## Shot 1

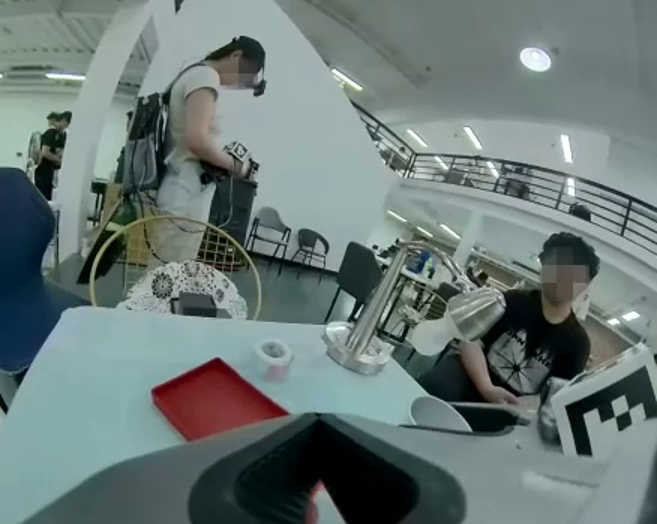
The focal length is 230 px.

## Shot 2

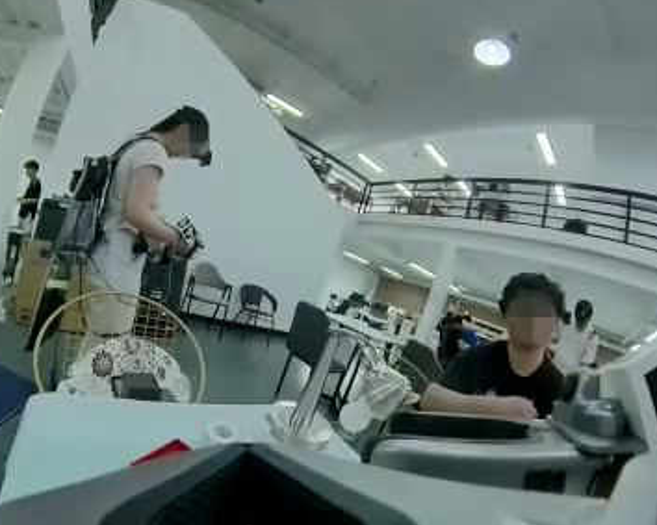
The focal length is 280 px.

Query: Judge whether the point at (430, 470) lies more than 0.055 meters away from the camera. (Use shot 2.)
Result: Yes.
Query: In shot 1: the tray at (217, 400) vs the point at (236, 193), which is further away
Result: point at (236, 193)
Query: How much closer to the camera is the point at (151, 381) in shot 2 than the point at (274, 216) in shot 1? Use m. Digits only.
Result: 2.25
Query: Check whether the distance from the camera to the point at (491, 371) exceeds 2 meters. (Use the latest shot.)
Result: No.
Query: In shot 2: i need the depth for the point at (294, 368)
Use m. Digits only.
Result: 2.76
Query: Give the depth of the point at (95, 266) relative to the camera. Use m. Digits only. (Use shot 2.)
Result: 0.82
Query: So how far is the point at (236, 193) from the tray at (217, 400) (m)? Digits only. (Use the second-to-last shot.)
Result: 2.20
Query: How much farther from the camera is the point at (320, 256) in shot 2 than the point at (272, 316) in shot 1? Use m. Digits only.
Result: 2.24
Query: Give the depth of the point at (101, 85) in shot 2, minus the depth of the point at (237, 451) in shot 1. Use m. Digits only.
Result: 1.98
